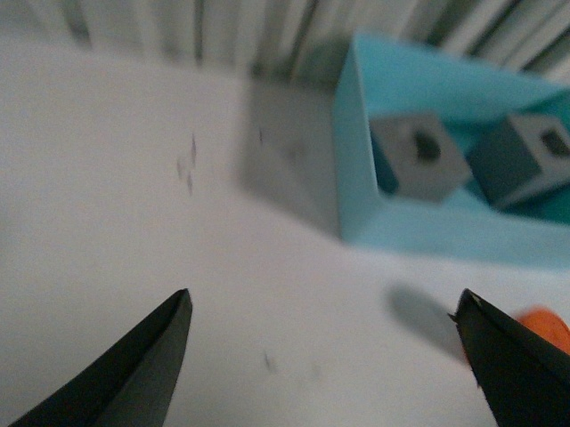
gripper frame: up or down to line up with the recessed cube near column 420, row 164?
down
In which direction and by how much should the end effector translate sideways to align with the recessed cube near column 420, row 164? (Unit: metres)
0.131 m right
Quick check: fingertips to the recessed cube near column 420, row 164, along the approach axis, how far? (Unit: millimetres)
266 mm
